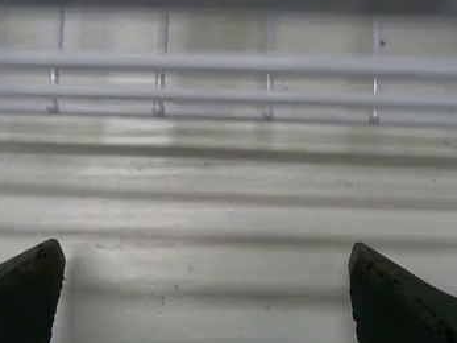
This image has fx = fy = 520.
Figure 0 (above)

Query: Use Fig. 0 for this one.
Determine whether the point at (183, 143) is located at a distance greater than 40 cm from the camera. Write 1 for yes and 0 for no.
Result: 0
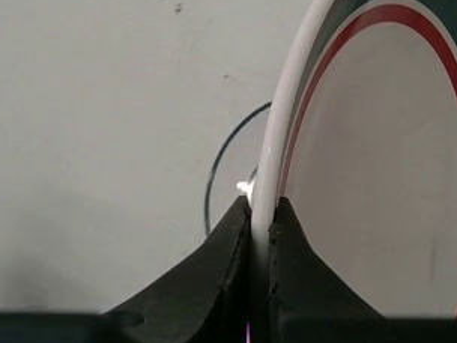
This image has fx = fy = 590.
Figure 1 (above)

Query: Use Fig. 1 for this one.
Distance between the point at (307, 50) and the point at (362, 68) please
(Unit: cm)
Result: 5.4 cm.
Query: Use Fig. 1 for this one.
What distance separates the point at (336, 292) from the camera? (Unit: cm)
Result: 8.7 cm.
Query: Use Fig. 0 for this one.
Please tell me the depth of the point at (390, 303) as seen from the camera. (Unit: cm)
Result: 11.0 cm.
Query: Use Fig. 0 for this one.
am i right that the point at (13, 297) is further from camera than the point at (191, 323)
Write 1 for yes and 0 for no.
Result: 0
